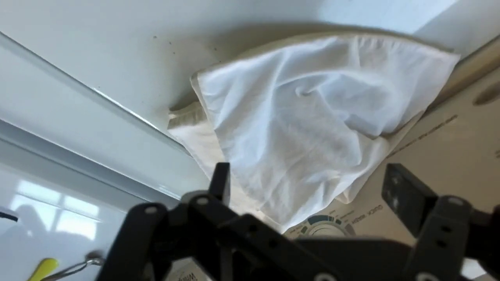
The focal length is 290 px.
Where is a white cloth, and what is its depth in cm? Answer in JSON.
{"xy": [308, 102], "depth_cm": 32.3}
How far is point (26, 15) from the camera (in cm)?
23.8
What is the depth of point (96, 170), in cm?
39.2
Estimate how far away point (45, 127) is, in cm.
31.6
